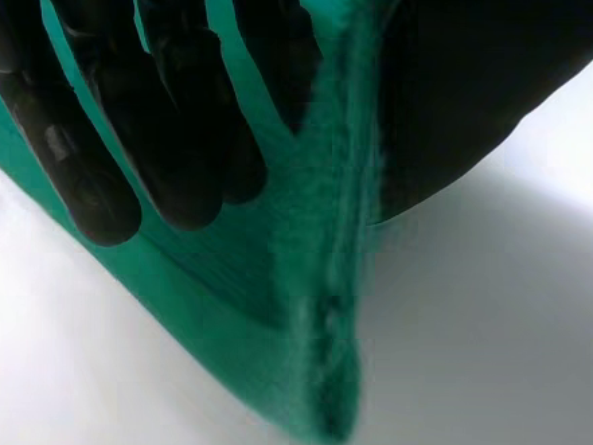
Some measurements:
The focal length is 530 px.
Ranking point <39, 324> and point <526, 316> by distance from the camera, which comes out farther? Point <39, 324>.
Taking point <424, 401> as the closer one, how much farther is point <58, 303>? 1.5 inches.
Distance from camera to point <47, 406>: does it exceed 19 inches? No.
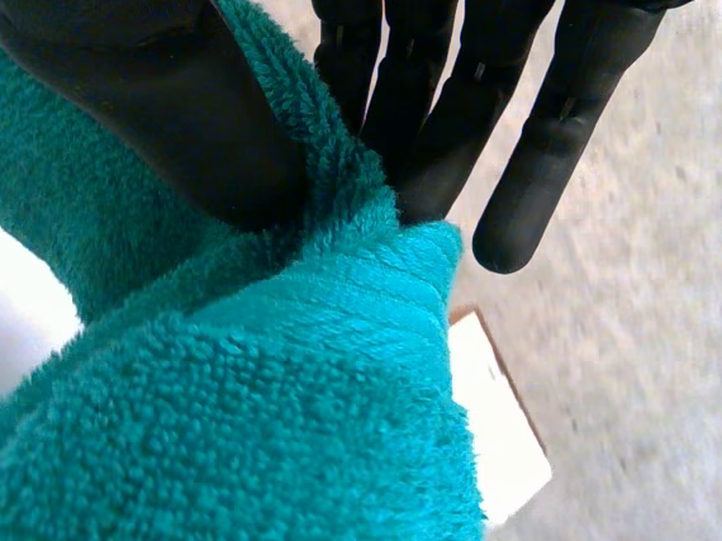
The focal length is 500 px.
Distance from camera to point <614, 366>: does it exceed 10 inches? Yes.
